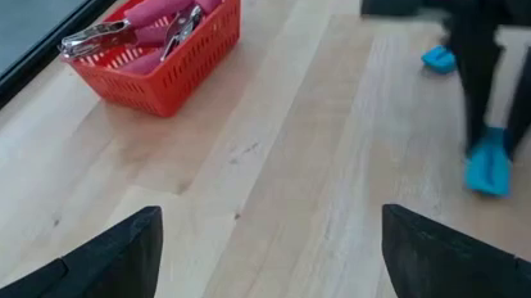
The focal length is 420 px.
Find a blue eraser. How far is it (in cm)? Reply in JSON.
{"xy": [489, 162], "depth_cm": 24.8}
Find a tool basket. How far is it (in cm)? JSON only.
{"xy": [155, 93], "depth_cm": 33.3}
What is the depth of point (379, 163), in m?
0.281
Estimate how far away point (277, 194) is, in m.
0.282
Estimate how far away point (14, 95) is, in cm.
44.5
